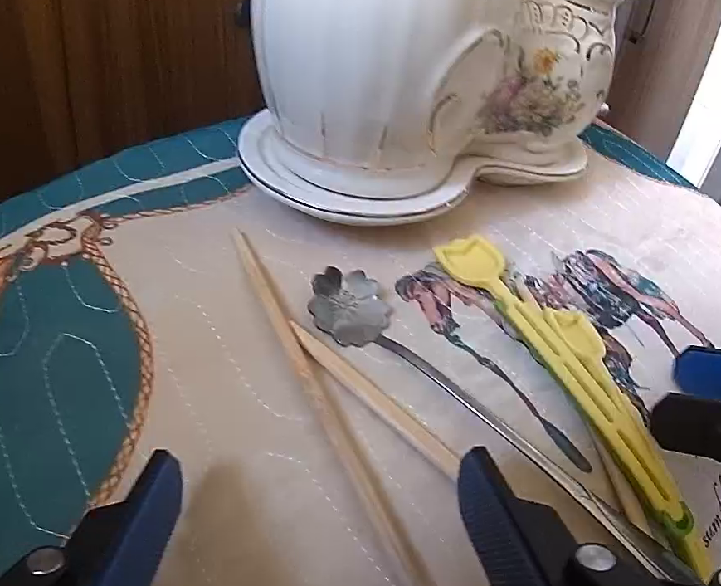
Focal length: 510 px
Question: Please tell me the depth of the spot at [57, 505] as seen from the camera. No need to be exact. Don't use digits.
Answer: Eleven centimetres.

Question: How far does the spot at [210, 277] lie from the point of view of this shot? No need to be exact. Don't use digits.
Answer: Eighteen centimetres.

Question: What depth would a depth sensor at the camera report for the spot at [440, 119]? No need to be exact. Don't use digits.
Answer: Seventeen centimetres.

